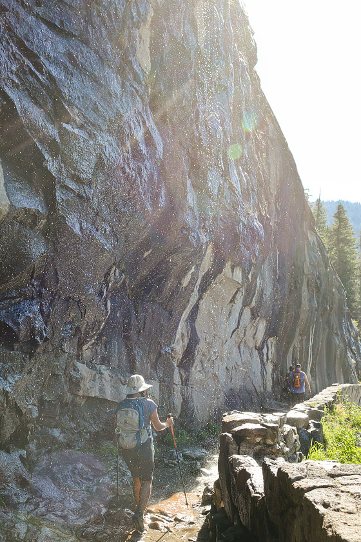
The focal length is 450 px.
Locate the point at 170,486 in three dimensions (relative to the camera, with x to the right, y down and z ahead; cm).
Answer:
(-17, 375, 771)

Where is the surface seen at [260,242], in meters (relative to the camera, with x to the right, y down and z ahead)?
(2.91, -1.01, 16.48)

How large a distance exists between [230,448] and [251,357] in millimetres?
11916

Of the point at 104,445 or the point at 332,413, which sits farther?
the point at 332,413

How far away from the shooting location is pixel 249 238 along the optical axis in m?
15.1

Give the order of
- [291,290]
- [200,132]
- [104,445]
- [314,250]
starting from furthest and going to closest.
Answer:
1. [314,250]
2. [291,290]
3. [200,132]
4. [104,445]

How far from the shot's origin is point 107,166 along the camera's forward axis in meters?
8.45

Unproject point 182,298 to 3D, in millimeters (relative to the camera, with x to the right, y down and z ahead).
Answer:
(59, 753, 12255)

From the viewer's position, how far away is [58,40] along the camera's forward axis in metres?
7.73

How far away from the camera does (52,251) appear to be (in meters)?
7.75

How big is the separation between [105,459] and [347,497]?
6.22 m

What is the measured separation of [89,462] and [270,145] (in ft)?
53.8

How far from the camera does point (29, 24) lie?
7.22 meters

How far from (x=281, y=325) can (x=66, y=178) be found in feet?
46.9

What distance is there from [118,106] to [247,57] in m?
12.4

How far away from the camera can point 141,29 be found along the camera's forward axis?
10.3 m

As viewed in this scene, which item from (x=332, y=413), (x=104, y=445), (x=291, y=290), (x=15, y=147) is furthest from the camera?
(x=291, y=290)

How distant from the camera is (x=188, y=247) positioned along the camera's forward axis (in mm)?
11405

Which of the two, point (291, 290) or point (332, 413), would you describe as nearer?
point (332, 413)

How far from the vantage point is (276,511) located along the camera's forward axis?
3.39 metres

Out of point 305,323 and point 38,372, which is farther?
point 305,323

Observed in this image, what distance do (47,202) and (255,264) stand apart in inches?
397

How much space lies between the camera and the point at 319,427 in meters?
8.27
